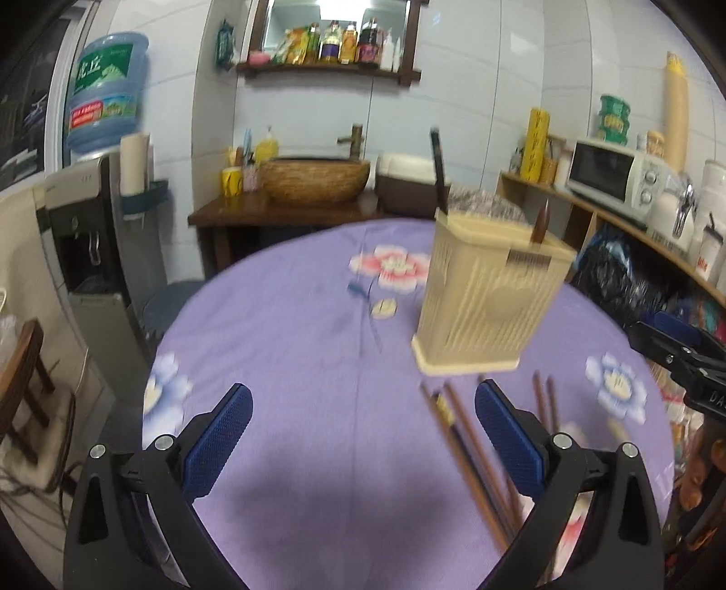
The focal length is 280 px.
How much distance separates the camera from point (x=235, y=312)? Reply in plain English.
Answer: The depth of point (x=235, y=312) is 33.0 cm.
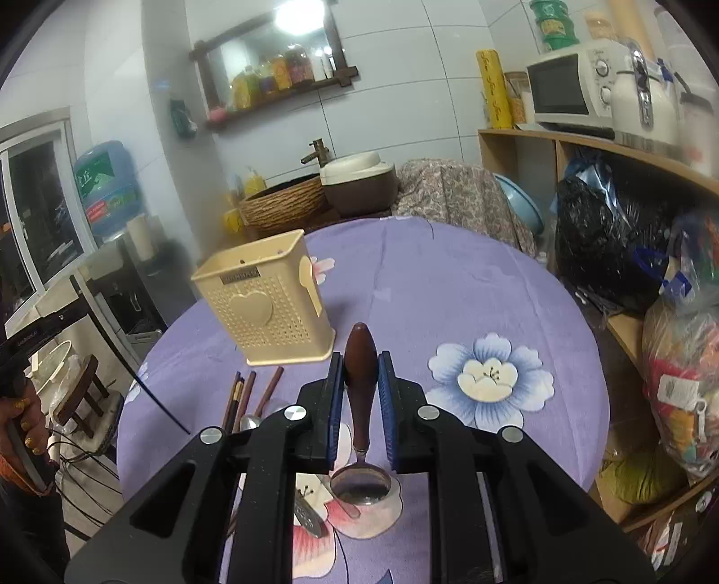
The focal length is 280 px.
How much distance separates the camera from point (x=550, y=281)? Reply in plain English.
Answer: The depth of point (x=550, y=281) is 34.5 cm.
